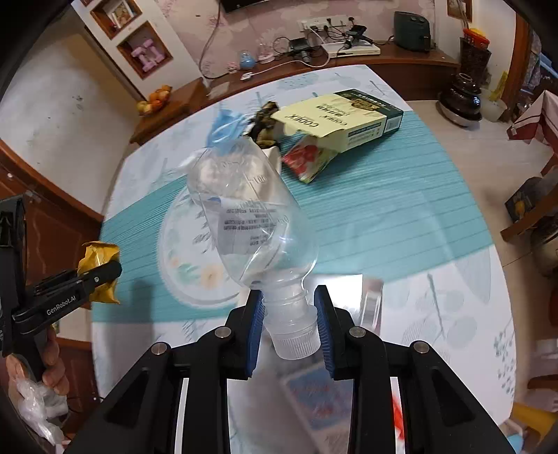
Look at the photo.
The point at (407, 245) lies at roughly 182 millimeters from the camera.
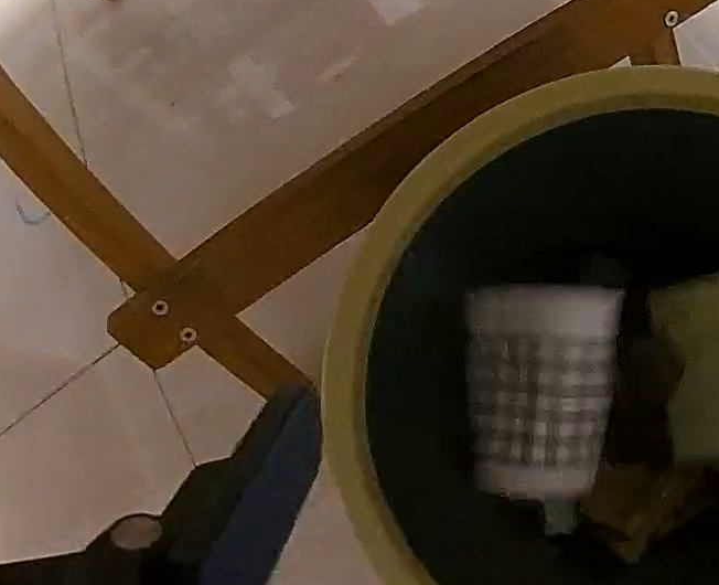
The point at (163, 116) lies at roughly 602 millimeters from the camera.
